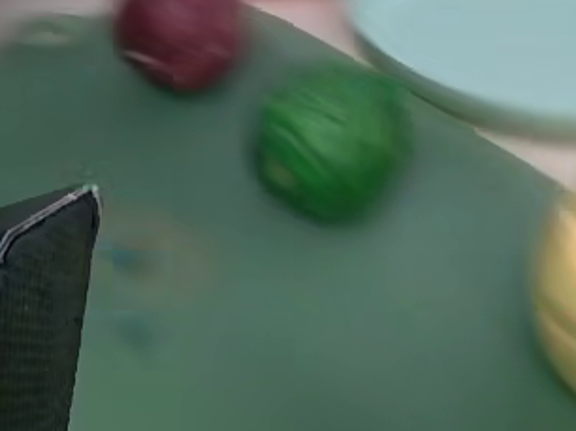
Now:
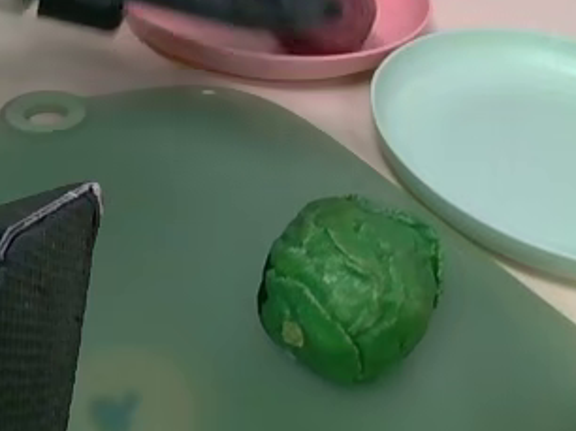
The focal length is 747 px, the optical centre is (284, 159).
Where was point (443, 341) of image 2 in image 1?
[420, 190]
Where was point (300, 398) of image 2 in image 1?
[295, 241]
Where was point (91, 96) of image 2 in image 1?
[89, 15]
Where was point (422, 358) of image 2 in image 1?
[402, 204]
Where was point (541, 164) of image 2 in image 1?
[507, 44]
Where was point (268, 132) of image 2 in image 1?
[254, 33]
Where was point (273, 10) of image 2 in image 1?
moved
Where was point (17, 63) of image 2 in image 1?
out of view
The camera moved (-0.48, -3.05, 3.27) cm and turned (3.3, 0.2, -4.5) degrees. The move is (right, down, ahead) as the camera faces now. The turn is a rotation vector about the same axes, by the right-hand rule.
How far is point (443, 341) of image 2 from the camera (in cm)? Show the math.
Match in image 1: (420, 190)
Lens distortion: small
Corrected for the turn = (420, 190) rotated by (-3.3, -0.2, 4.5) degrees = (413, 244)
Disparity in y = 244 - 341 = -97 px
Pixels from centre = 244 - 159 = 85 px
Depth = (focal length * move down - pixels from centre * move ahead) / disparity = (747 * (-3.05) - 85 * 3.27) / (-97) = (-2278.35 - 277.95) / (-97) = -2556.3 / (-97) = 26.4 cm
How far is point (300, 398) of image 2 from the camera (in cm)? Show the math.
Match in image 1: (295, 241)
Lens distortion: small
Corrected for the turn = (295, 241) rotated by (-3.3, -0.2, 4.5) degrees = (284, 285)
Disparity in y = 285 - 398 = -113 px
Pixels from centre = 285 - 159 = 126 px
Depth = (focal length * move down - pixels from centre * move ahead) / disparity = (747 * (-3.05) - 126 * 3.27) / (-113) = (-2278.35 - 412.02) / (-113) = -2690.37 / (-113) = 23.8 cm
